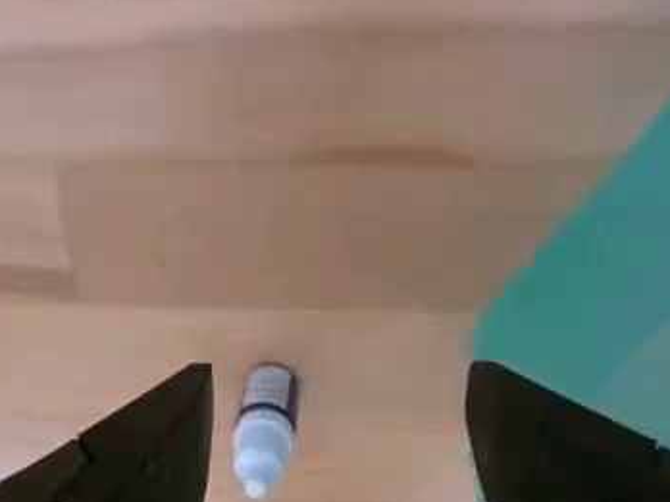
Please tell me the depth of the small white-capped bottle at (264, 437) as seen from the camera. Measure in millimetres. 177 mm
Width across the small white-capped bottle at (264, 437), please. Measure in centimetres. 1.7 cm
